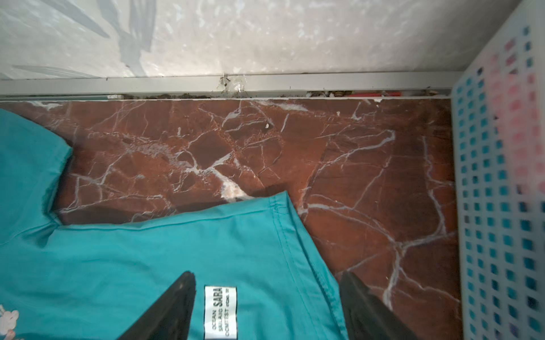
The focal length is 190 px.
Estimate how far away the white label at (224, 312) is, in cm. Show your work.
Real size ≈ 3.2 cm
Edges: (204, 312), (236, 312)
Size in pixels = 236 − 204 = 32 px
Depth = focal length × real size / size in pixels = 190 × 3.2 / 32 = 19.0 cm
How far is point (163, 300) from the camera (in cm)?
7.3
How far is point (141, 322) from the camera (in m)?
0.063
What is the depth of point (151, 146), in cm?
22.4
